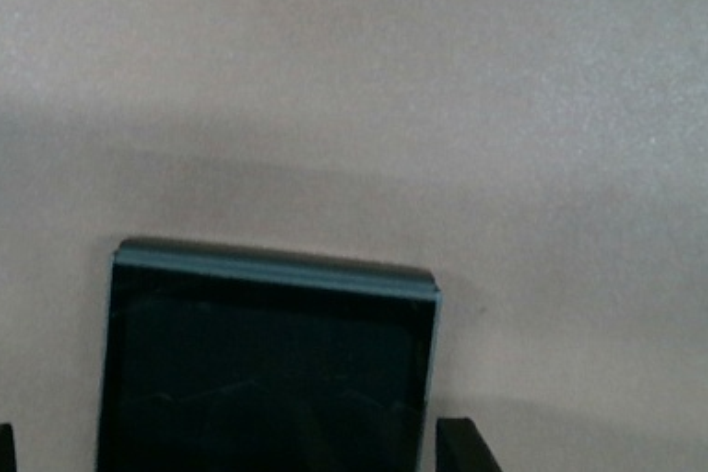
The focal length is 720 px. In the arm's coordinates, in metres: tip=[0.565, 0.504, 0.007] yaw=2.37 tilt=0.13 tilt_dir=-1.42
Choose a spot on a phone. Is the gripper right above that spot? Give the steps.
Phone: pixel (266, 439)
Going straight down, the gripper lands at: (226, 434)
Error right in the picture ≈ 0.009 m
Error up in the picture ≈ 0.002 m
Picture right, in the arm's axes = (cos(yaw), sin(yaw)) = (cos(2.37), sin(2.37)) = (-0.717, 0.697)
Picture up, in the arm's axes = (-sin(yaw), cos(yaw)) = (-0.697, -0.717)
Move = error right × picture right + error up × picture up = 0.009 × (-0.717, 0.697) + 0.002 × (-0.697, -0.717) = (-0.008, 0.005) m
Target = tip + move = (0.565, 0.504) + (-0.008, 0.005) = (0.557, 0.509) m
Length of the move = √((-0.008)² + 0.005²) = 0.009 m
Lined up (within 0.02 m)? 0.009 < 0.02, so yes
